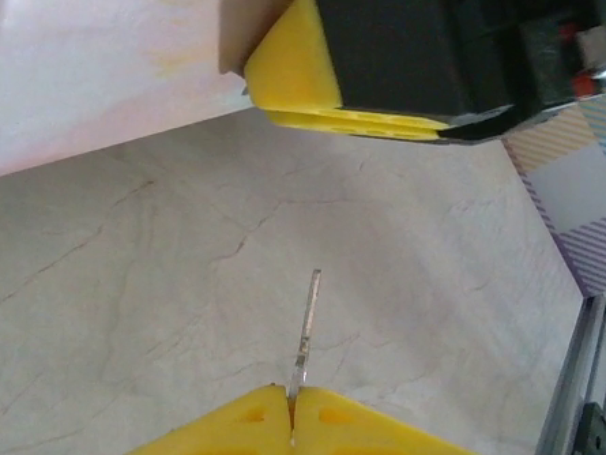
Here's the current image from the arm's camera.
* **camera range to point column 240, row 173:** 28.0 centimeters
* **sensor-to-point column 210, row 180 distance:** 26.3 centimeters
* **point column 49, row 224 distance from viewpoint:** 19.5 centimeters
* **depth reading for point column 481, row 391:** 37.5 centimeters
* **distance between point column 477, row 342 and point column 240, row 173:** 22.8 centimeters
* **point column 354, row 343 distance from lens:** 29.6 centimeters
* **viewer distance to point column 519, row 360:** 43.6 centimeters
